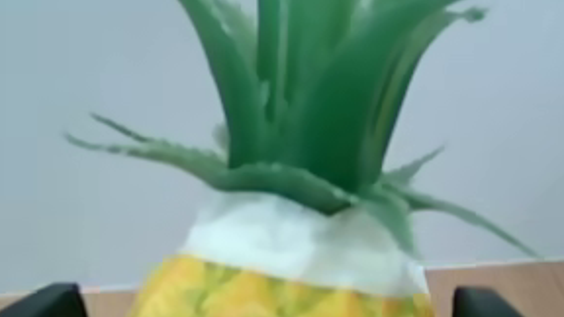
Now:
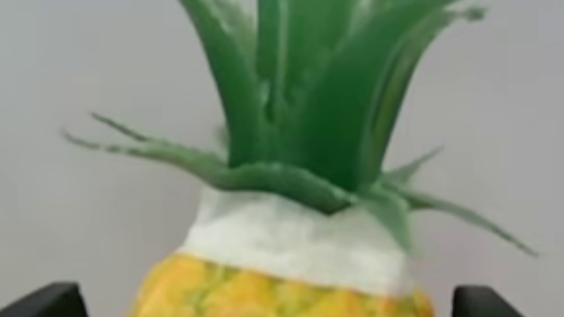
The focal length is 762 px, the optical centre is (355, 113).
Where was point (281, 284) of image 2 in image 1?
moved
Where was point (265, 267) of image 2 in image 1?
moved
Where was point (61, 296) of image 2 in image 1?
on the gripper
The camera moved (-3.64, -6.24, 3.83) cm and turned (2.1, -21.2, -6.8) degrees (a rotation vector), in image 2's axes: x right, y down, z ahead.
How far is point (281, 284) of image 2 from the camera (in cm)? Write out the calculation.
In image 1: it moved, so can't triangulate
Depth by eye ≈ 10.4 cm
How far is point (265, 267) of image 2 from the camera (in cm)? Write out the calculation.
In image 1: it moved, so can't triangulate
Depth by eye ≈ 10.6 cm
